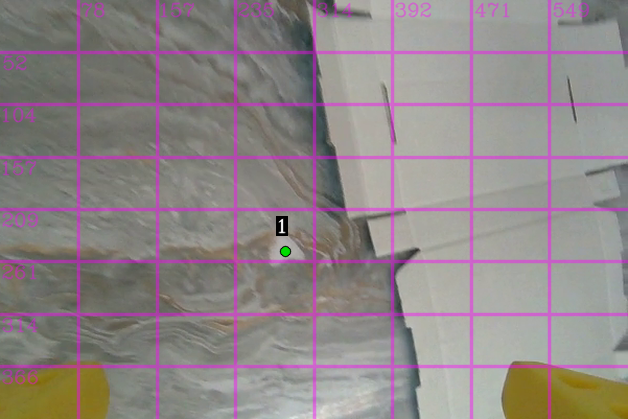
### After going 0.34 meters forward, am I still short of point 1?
no

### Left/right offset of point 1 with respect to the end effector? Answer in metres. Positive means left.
0.01

